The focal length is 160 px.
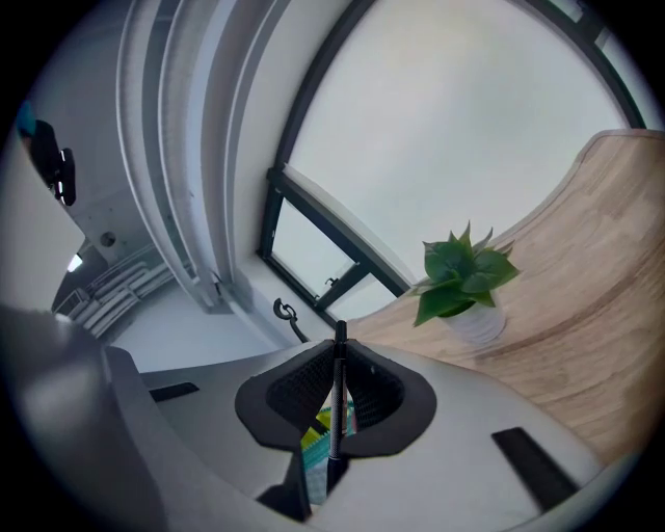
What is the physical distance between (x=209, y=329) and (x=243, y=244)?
1.434 metres

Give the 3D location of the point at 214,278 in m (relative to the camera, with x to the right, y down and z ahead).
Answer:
(-1.572, 0.191, 1.658)

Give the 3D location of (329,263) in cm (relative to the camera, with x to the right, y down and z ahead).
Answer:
(-7.8, -0.3, 121.4)

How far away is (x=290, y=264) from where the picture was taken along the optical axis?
1.505m

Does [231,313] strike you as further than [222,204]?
Yes

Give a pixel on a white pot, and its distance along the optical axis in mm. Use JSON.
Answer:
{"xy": [479, 324], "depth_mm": 162}

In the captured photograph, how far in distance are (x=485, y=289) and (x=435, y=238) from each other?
0.705 metres

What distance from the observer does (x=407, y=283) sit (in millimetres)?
915

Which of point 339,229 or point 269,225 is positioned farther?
point 269,225

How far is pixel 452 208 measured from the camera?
611mm

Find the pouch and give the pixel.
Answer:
(320, 435)

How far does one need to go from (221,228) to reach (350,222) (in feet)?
3.760

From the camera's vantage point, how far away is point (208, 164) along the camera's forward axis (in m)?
0.709

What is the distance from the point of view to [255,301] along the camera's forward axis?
172.8 centimetres

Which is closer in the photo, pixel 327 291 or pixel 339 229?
pixel 339 229

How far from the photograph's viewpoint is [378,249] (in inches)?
36.66

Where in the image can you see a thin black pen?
(336, 400)

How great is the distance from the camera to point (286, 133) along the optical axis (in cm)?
75.5

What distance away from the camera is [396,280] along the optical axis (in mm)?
889

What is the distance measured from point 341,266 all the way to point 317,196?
521 mm
